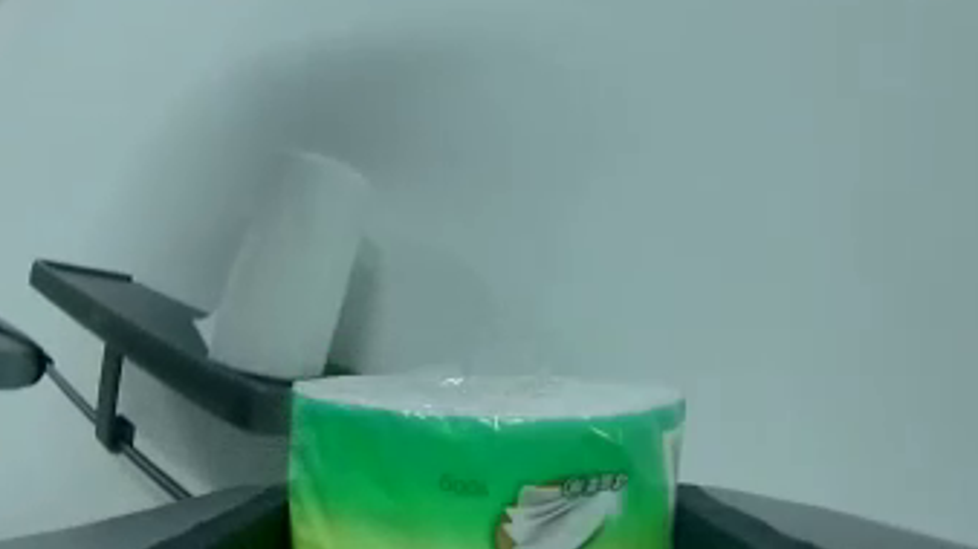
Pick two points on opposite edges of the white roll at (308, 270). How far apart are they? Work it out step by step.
Real size ≈ 5.2 cm
Edges: (239, 251), (348, 282)
Size in the image = √((348 - 239)² + (282 - 251)²) = 113 px
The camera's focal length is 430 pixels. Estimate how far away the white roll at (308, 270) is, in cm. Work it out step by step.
Depth = focal length · real size / size in the image = 430 · 5.2 / 113 = 19.8 cm
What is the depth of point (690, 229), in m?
0.196
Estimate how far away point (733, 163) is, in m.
0.193
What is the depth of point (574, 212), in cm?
21.6
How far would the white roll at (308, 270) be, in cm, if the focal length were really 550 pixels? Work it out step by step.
Depth = focal length · real size / size in the image = 550 · 5.2 / 113 = 25.3 cm
